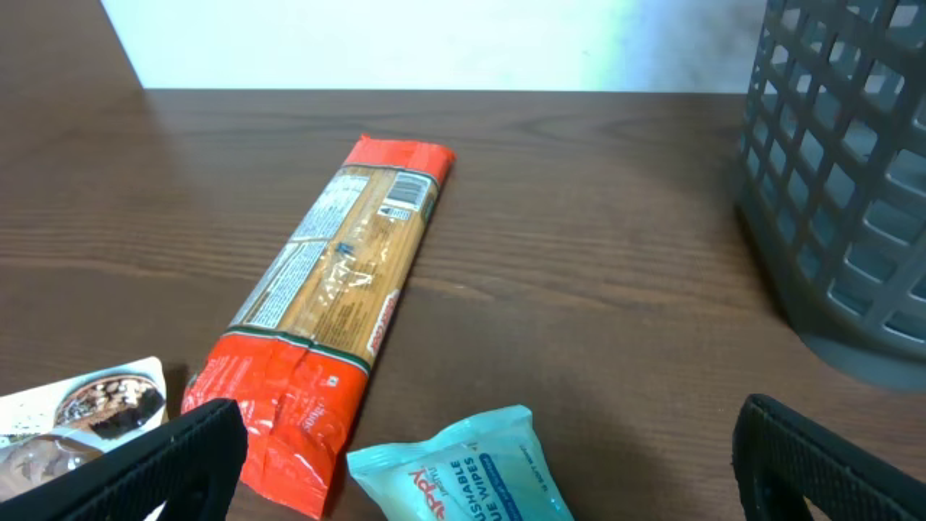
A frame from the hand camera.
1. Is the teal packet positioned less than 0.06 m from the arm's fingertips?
No
